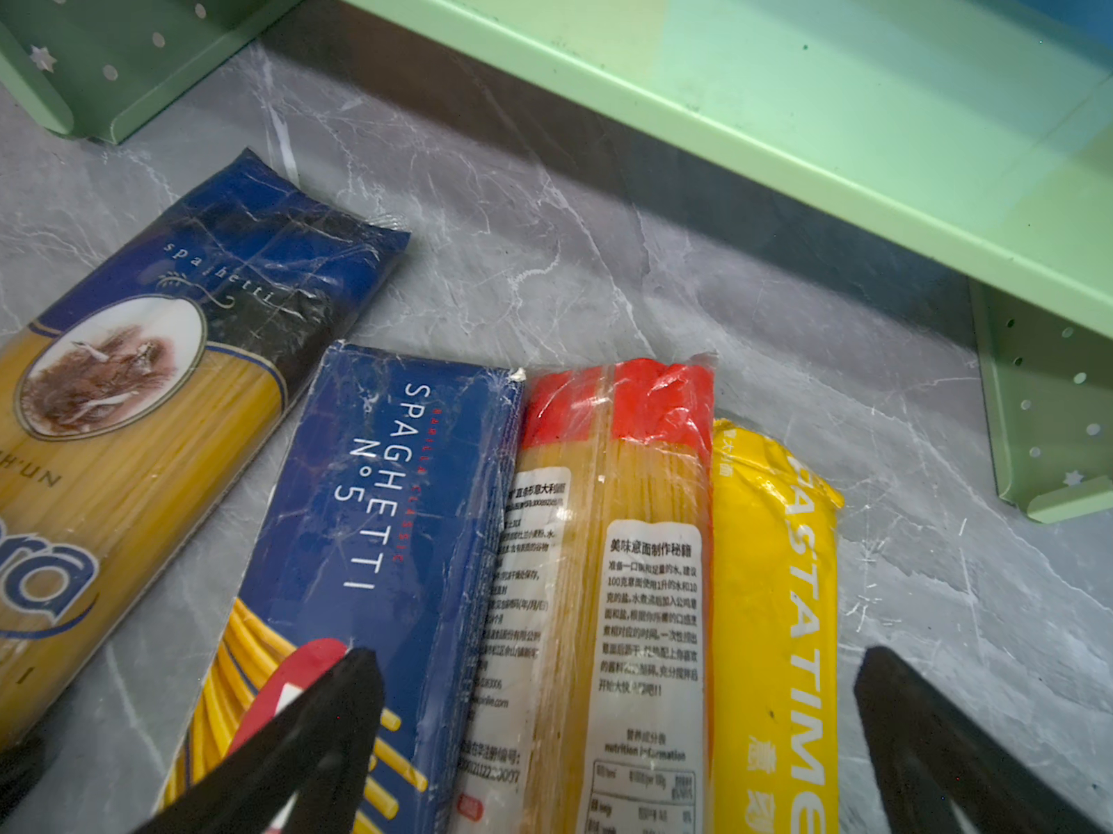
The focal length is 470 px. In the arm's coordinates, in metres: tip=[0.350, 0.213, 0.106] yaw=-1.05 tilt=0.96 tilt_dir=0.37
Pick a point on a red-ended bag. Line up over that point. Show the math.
Red-ended bag: at (611, 577)
Spot straight below the gripper: (581, 668)
Error right in the picture ≈ 0.009 m
Error up in the picture ≈ 0.025 m
Picture right, in the arm's axes = (cos(yaw), sin(yaw)) = (cos(-1.05), sin(-1.05)) = (0.498, -0.867)
Picture up, in the arm's axes = (-sin(yaw), cos(yaw)) = (0.867, 0.498)
Move = error right · picture right + error up · picture up = 0.009 · (0.498, -0.867) + 0.025 · (0.867, 0.498) = (0.026, 0.005) m
Target = tip + move = (0.350, 0.213) + (0.026, 0.005) = (0.376, 0.218) m
Length of the move = √(0.026² + 0.005²) = 0.026 m
Lined up already (within 0.02 m)? 0.026 ≥ 0.02, so no
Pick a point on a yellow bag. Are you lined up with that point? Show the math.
Yellow bag: at (775, 613)
Spot straight below the gripper: (581, 668)
Error right in the picture ≈ 0.073 m
Error up in the picture ≈ 0.016 m
Picture right, in the arm's axes = (cos(yaw), sin(yaw)) = (cos(-1.05), sin(-1.05)) = (0.498, -0.867)
Picture up, in the arm's axes = (-sin(yaw), cos(yaw)) = (0.867, 0.498)
Move = error right · picture right + error up · picture up = 0.073 · (0.498, -0.867) + 0.016 · (0.867, 0.498) = (0.050, -0.055) m
Target = tip + move = (0.350, 0.213) + (0.050, -0.055) = (0.400, 0.158) m
Length of the move = √(0.050² + (-0.055)²) = 0.074 m
Lined up (within 0.02 m)? 0.074 ≥ 0.02, so no
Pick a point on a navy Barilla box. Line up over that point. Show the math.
Navy Barilla box: at (379, 542)
Spot straight below the gripper: (581, 668)
Error right in the picture ≈ -0.063 m
Error up in the picture ≈ 0.033 m
Picture right, in the arm's axes = (cos(yaw), sin(yaw)) = (cos(-1.05), sin(-1.05)) = (0.498, -0.867)
Picture up, in the arm's axes = (-sin(yaw), cos(yaw)) = (0.867, 0.498)
Move = error right · picture right + error up · picture up = -0.063 · (0.498, -0.867) + 0.033 · (0.867, 0.498) = (-0.003, 0.071) m
Target = tip + move = (0.350, 0.213) + (-0.003, 0.071) = (0.347, 0.284) m
Length of the move = √((-0.003)² + 0.071²) = 0.071 m
Lined up already (within 0.02 m)? 0.071 ≥ 0.02, so no
